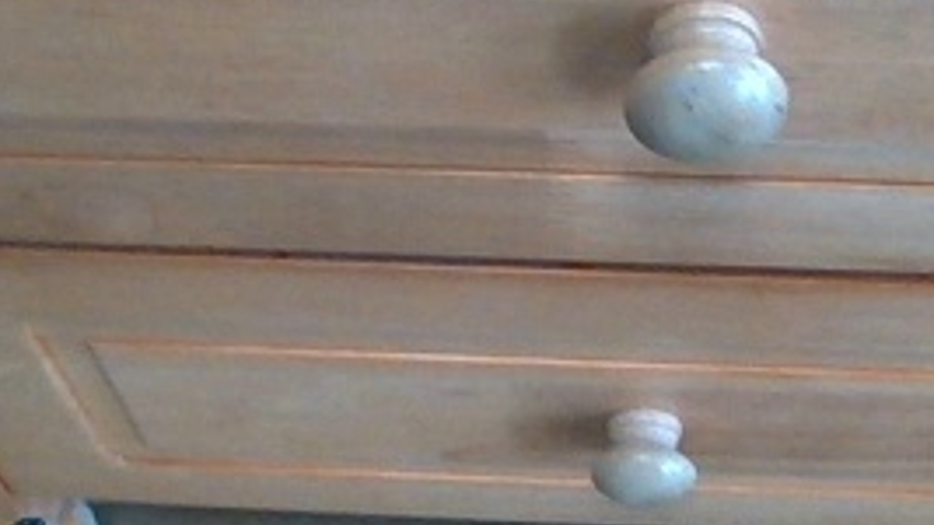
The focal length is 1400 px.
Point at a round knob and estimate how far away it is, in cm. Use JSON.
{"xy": [708, 103], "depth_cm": 20.9}
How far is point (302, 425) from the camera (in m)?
0.365
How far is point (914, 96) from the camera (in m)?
0.233
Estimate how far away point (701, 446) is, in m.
0.358
